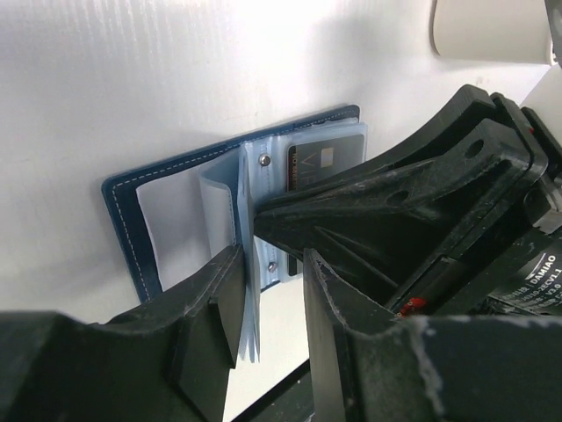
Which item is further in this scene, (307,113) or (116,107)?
(307,113)

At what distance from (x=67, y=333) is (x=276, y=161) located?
0.503 feet

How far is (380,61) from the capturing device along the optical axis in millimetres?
223

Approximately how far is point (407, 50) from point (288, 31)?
11.3 cm

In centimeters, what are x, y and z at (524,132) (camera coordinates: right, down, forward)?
(8.5, -2.9, 12.1)

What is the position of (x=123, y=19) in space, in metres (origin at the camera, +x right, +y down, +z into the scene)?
(-0.056, -0.068, 0.118)

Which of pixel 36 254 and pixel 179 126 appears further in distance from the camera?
pixel 179 126

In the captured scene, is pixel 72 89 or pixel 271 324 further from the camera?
pixel 271 324

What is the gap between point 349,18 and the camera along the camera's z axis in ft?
0.627

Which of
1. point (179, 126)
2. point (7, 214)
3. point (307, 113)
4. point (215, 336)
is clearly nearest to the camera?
point (215, 336)

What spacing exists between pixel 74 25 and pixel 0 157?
4.8 cm

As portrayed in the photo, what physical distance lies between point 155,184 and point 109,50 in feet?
0.171

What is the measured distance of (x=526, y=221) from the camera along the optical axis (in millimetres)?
121

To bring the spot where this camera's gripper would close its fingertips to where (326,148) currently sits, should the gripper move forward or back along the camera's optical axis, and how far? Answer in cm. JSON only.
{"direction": "forward", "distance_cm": 4.5}

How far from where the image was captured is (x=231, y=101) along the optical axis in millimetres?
158

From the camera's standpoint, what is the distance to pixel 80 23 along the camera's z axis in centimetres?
11.0

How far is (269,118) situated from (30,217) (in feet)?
0.366

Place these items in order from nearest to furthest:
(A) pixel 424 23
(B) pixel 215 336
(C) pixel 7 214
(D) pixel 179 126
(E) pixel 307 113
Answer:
1. (B) pixel 215 336
2. (C) pixel 7 214
3. (D) pixel 179 126
4. (E) pixel 307 113
5. (A) pixel 424 23

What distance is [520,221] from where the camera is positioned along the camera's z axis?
0.124 meters

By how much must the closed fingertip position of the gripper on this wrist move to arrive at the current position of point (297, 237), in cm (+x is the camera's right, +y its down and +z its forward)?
(1.1, -0.4, 2.3)

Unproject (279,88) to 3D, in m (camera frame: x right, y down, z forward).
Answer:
(-0.003, -0.064, 0.175)

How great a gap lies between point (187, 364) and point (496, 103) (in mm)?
149

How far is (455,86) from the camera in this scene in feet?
1.011

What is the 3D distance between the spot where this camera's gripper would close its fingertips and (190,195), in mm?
46

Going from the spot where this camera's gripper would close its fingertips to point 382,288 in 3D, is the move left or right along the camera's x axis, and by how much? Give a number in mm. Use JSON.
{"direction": "right", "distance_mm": 51}

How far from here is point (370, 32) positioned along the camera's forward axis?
0.677ft

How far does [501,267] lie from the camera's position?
0.425ft
